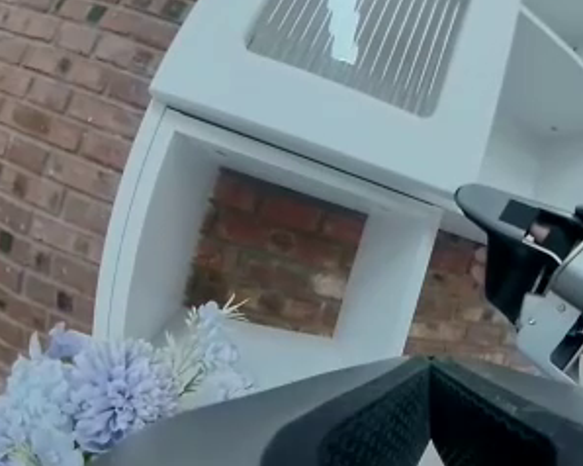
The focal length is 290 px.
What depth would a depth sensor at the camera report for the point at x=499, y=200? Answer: 18.5 cm.
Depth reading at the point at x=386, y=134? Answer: 25.1 cm.
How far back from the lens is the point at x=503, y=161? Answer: 50.8 cm.
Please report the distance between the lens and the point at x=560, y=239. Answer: 14.9 cm.
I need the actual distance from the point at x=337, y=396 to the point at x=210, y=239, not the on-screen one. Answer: 51.2 cm.
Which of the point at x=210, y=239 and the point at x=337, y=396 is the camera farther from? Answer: The point at x=210, y=239.
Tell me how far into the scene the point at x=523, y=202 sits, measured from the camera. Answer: 17.0 cm.
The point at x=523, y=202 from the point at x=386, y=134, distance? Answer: 13.7 cm.
